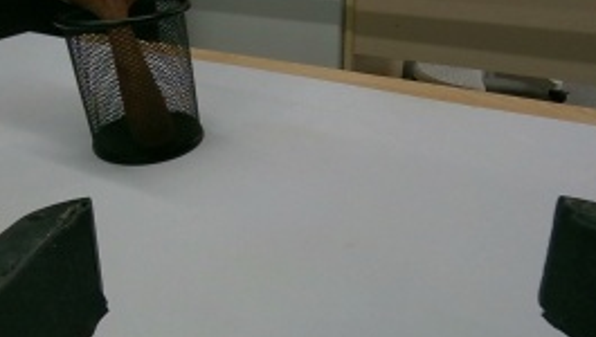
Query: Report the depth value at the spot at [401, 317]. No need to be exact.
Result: 8 in
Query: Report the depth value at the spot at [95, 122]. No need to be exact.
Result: 13 in
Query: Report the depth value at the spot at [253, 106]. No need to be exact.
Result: 17 in
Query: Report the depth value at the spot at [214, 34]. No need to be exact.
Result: 70 in
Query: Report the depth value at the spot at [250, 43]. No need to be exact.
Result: 68 in
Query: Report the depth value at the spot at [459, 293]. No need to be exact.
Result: 9 in
